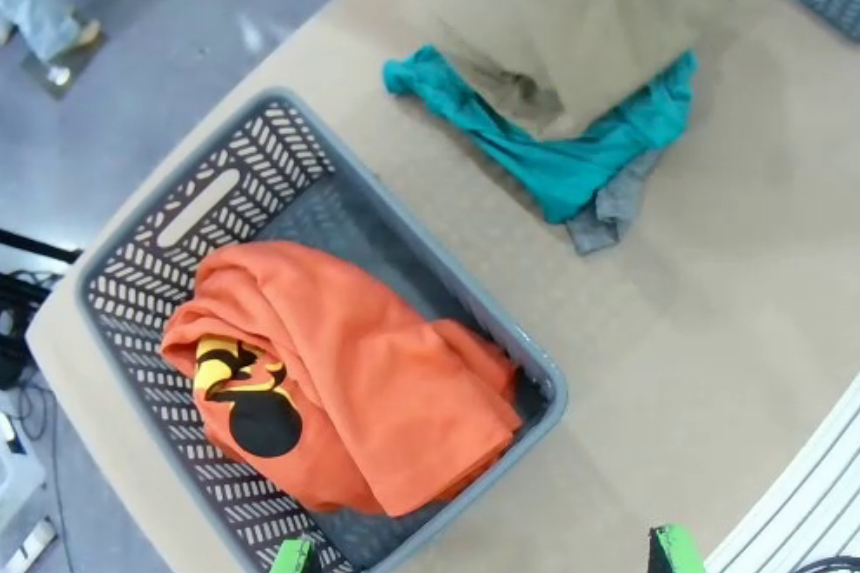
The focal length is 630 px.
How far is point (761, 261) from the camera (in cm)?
46.9
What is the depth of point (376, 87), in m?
0.54
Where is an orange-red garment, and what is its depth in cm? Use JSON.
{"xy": [358, 386], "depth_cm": 39.8}
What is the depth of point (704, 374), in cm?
46.2
